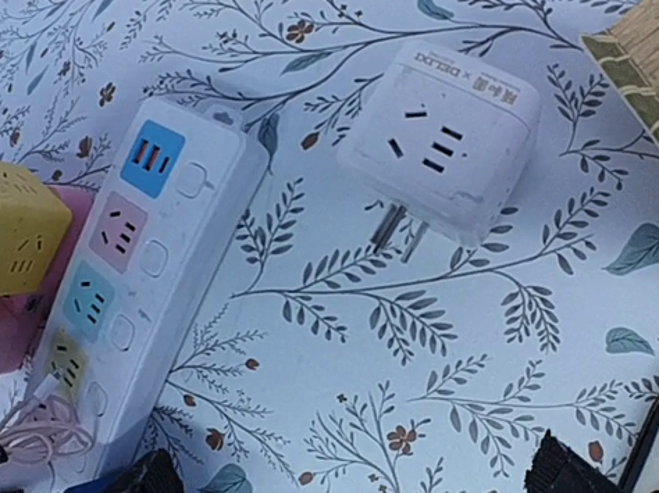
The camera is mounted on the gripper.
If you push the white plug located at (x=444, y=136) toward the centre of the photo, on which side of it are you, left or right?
right

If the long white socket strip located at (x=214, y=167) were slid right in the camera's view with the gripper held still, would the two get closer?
yes

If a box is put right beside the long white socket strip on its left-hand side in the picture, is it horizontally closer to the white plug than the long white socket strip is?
no

